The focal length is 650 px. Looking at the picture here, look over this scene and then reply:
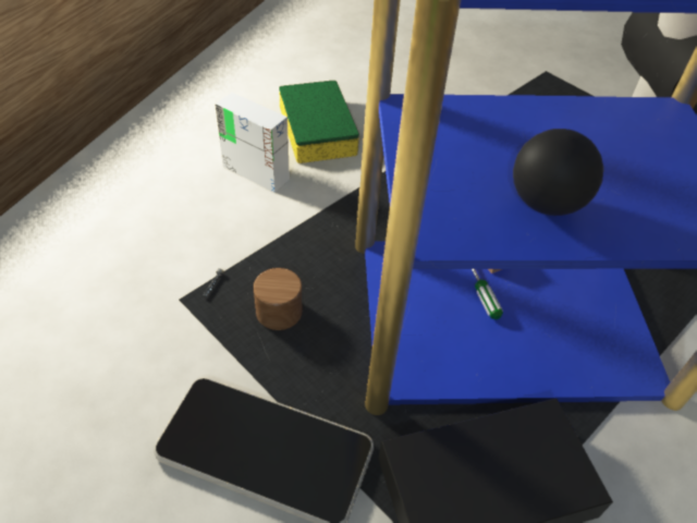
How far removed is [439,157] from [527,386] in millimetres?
216

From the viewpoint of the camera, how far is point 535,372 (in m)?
0.566

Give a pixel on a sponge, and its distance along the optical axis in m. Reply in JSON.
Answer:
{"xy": [318, 121], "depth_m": 0.749}

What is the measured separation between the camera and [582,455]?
0.490 meters

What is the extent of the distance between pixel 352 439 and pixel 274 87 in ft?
1.642

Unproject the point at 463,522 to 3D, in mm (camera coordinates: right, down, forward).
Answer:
(80, 181, 454)

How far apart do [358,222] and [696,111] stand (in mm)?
340

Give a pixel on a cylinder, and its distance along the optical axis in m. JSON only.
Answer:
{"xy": [278, 299], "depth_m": 0.567}

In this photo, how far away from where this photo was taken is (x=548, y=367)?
56.9 cm

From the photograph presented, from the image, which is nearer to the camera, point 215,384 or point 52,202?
point 215,384

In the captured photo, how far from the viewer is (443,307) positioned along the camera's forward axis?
0.608m

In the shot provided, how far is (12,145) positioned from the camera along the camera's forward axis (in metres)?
0.749

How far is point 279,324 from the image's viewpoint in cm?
58.5

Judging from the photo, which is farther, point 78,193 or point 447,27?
point 78,193

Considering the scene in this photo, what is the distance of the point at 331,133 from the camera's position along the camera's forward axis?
736mm

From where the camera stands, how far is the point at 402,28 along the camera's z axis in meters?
0.955

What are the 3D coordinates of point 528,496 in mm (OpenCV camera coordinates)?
(129, 168, 468)

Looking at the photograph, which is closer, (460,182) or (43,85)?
(460,182)

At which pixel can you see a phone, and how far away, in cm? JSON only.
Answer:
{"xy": [266, 451], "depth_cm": 50.7}

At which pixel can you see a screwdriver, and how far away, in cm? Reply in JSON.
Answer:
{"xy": [488, 298], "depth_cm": 60.1}

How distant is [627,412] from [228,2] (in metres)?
0.841
